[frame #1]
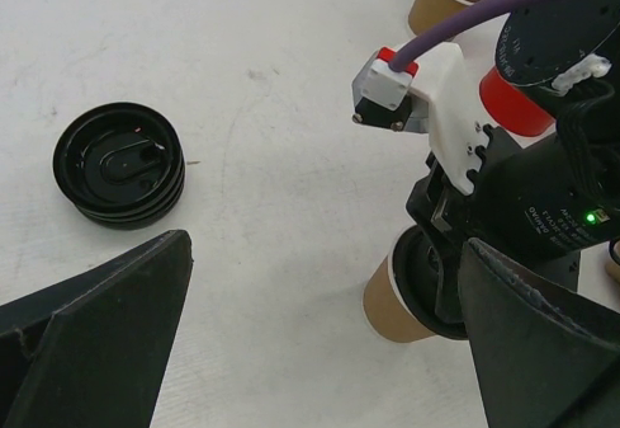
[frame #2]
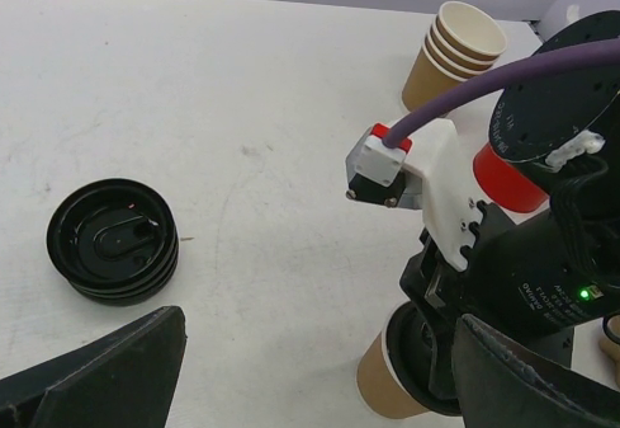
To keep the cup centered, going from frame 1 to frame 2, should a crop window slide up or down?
down
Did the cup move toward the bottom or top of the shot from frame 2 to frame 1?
top
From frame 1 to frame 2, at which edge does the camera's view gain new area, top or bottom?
top
